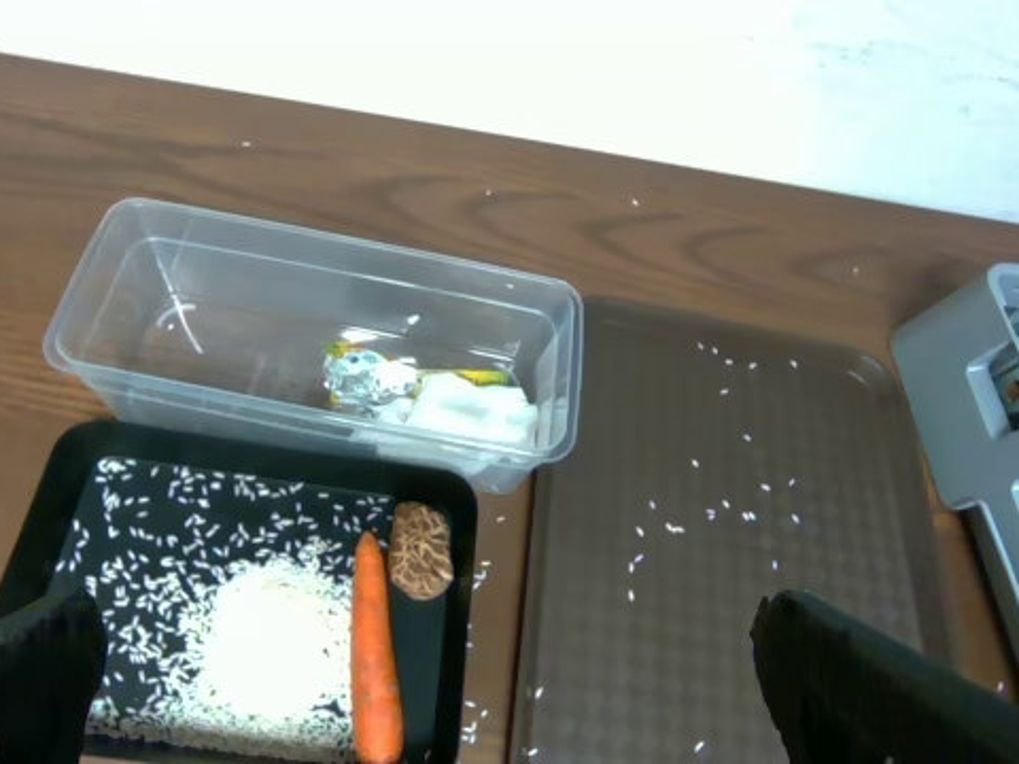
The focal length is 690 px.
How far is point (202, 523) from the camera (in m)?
0.455
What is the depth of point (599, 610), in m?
0.461
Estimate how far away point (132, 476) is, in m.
0.464
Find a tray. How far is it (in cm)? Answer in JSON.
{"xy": [635, 678], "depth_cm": 44.3}
